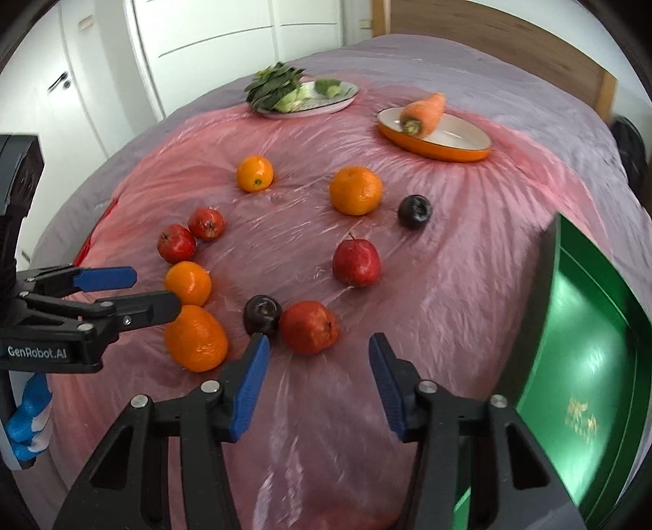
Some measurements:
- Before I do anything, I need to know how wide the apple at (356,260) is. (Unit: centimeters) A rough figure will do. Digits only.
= 3
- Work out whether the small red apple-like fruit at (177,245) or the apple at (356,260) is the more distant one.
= small red apple-like fruit
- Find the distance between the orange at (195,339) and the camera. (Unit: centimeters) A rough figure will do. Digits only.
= 14
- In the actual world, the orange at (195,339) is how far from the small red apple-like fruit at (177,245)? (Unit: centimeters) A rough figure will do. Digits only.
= 9
